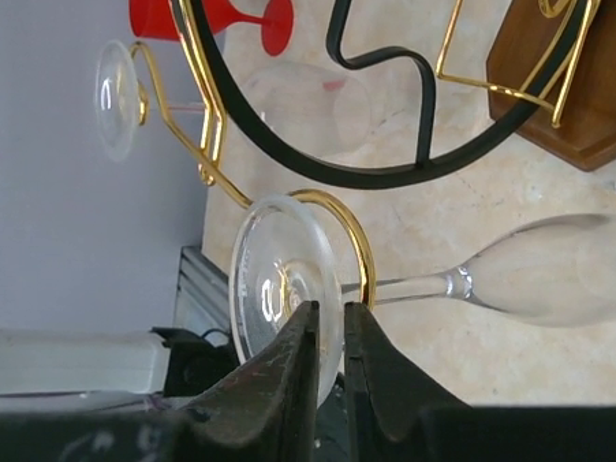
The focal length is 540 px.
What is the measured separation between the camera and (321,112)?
1.927 feet

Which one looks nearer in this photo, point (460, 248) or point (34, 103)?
point (460, 248)

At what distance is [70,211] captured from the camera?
0.81m

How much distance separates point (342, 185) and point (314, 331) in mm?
168

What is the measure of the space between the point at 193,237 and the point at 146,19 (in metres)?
0.44

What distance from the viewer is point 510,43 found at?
379 millimetres

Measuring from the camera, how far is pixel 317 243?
0.16 metres

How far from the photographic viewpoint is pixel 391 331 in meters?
0.51

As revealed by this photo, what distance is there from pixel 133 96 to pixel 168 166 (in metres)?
0.58

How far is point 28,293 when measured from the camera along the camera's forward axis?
2.665 feet

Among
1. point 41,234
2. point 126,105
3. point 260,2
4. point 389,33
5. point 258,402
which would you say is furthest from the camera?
point 41,234

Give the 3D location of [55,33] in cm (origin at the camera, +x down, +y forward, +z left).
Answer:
(-25.9, 72.0, 33.0)

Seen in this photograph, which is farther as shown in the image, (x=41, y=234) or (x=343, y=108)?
(x=41, y=234)

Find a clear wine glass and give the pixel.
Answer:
[552,272]

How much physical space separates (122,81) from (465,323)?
1.023 ft

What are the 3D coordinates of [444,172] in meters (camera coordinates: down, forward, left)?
(-0.034, 0.308, -0.080)

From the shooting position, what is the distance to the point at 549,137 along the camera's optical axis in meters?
0.36

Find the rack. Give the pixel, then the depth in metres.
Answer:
[144,105], 0.298 metres

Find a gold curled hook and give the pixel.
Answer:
(358, 245)

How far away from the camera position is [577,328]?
35.5 cm
